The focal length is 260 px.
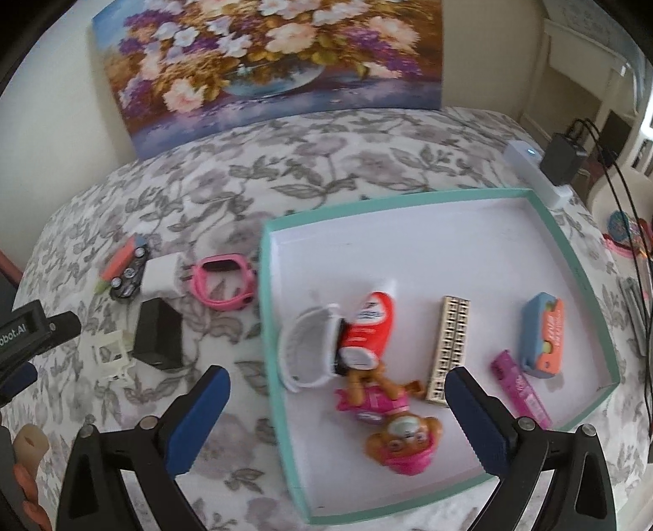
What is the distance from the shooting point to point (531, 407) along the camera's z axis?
0.407 ft

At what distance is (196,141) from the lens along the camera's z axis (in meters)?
0.392

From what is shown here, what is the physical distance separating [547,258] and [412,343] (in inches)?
7.19

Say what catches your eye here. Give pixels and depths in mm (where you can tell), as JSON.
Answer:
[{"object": "blue-orange case", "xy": [544, 334], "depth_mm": 142}, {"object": "teal-rimmed tray", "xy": [263, 290], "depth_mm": 181}, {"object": "flower painting", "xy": [267, 57]}, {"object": "purple strip", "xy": [521, 389], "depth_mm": 133}, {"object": "white mesh basket", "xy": [307, 347]}, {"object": "beige grid block", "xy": [449, 345], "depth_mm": 156}]

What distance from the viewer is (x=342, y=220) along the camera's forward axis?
22.5 cm

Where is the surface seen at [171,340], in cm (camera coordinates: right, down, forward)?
(-12.8, 5.8, 17.8)

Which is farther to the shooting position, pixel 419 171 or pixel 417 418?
pixel 419 171

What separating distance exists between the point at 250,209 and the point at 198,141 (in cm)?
25.7

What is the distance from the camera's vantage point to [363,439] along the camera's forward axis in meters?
0.143

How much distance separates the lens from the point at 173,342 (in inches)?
7.15

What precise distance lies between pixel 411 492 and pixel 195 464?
0.535ft

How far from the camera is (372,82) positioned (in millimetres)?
340

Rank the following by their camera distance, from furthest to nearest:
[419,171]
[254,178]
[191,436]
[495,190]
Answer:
[254,178], [419,171], [495,190], [191,436]

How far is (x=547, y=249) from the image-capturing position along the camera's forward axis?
0.667 ft

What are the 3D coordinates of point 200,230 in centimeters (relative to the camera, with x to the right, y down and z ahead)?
(-13.9, -4.1, 26.3)

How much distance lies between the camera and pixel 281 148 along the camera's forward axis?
327 mm

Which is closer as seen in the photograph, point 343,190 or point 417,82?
point 343,190

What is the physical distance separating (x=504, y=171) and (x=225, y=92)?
1.445 feet
